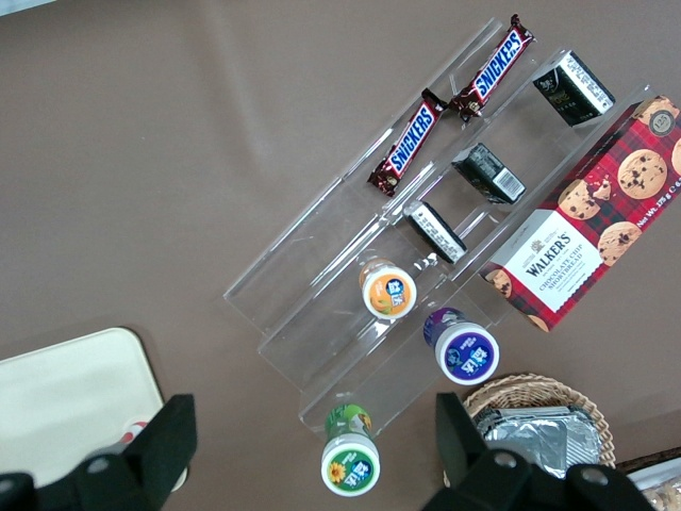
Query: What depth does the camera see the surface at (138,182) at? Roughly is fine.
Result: Around 55 centimeters
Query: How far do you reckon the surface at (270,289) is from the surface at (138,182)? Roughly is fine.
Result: Around 22 centimeters
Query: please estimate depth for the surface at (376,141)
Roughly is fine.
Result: Around 56 centimeters
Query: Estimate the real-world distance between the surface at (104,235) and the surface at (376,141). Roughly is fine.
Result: Around 38 centimeters
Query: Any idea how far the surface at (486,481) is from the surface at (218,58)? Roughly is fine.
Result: Around 57 centimeters
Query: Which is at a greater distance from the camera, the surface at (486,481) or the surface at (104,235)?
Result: The surface at (104,235)
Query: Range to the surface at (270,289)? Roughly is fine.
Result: Around 57 centimeters
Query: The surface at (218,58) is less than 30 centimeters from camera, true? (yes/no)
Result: No
